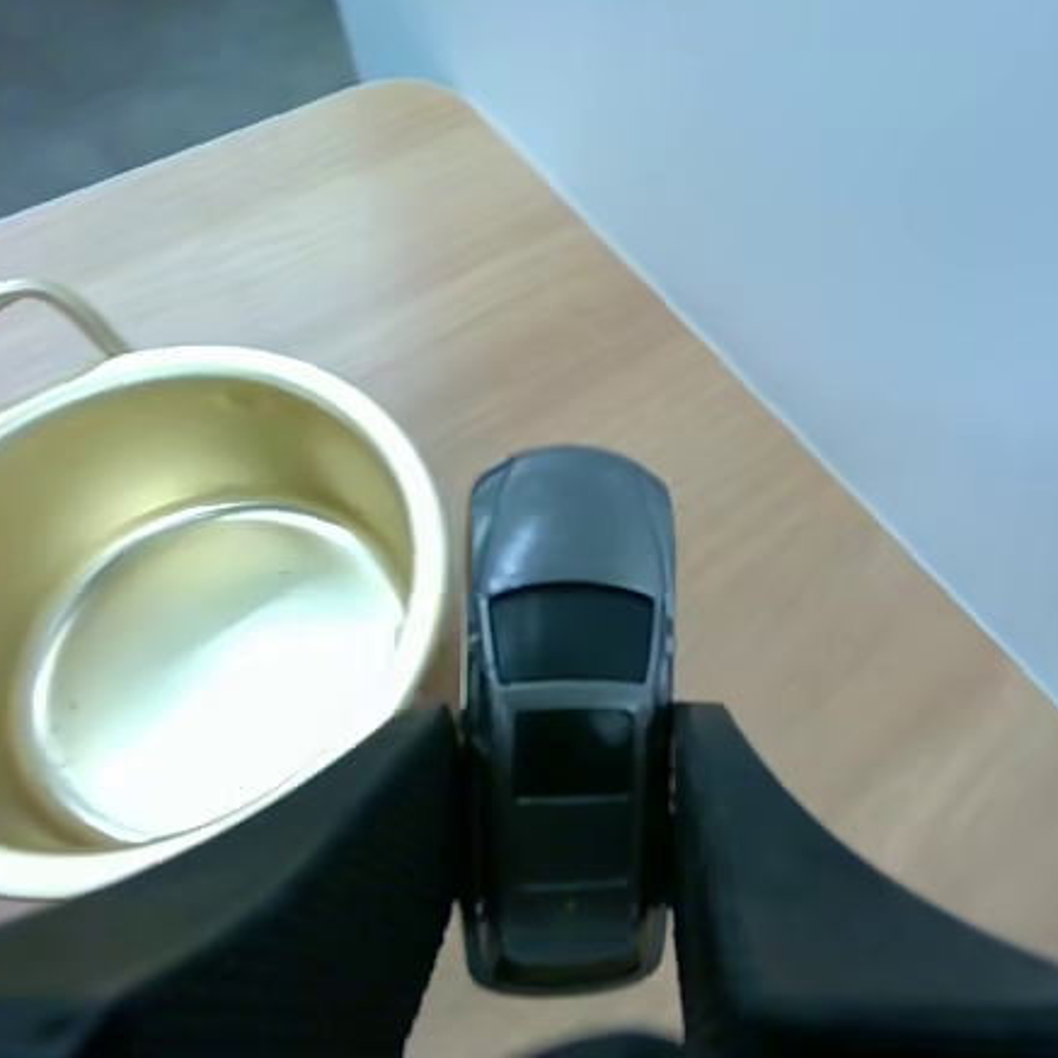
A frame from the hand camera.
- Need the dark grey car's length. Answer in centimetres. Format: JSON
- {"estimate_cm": 7}
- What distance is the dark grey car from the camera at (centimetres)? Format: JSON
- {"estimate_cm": 11}
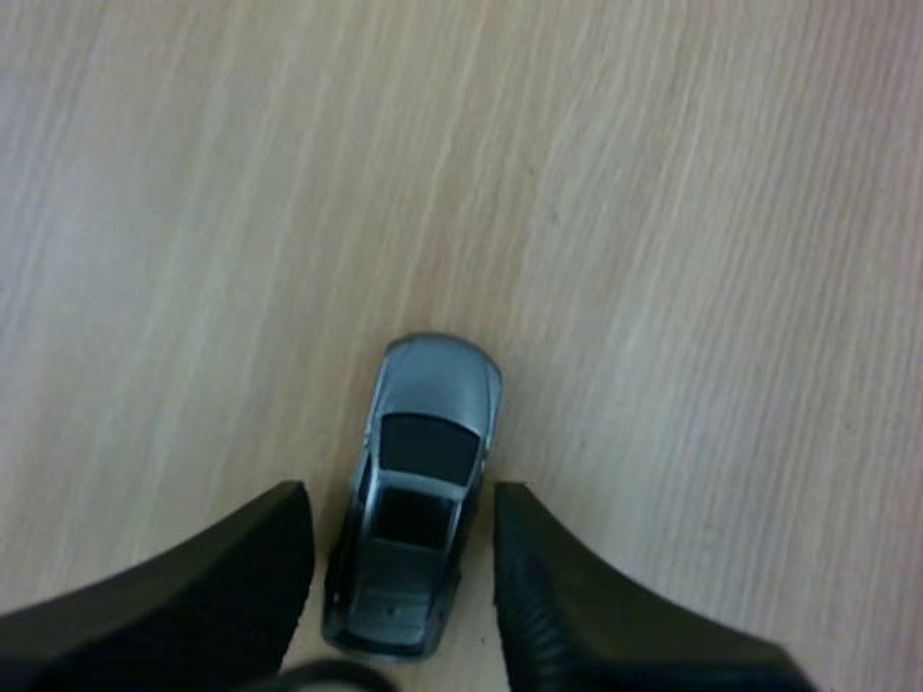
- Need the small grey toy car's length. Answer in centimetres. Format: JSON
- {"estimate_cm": 6}
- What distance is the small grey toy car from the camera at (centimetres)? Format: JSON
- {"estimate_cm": 11}
